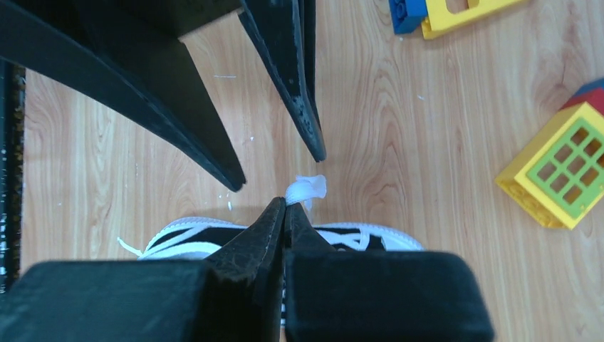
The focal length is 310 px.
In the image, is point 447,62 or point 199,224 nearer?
point 199,224

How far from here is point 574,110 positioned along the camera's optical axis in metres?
0.276

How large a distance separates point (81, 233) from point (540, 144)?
0.448 meters

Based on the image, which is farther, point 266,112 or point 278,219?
point 266,112

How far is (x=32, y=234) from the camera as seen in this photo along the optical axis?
0.999 feet

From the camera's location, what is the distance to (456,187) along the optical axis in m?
0.298

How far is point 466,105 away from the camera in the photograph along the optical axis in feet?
1.004

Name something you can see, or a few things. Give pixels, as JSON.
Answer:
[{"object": "white lace", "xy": [306, 189]}]

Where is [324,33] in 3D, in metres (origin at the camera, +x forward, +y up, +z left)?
(0.316, 0.140, -0.026)

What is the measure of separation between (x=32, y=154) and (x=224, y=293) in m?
0.377

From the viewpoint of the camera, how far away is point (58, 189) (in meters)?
0.308

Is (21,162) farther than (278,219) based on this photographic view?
Yes

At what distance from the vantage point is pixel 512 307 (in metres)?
0.286

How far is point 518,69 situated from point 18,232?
1.750ft

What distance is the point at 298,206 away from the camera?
5.28 inches

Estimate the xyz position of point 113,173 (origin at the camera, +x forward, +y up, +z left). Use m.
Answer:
(0.309, -0.004, 0.188)

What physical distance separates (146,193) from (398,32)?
0.995ft

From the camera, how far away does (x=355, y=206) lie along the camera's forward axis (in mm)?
299
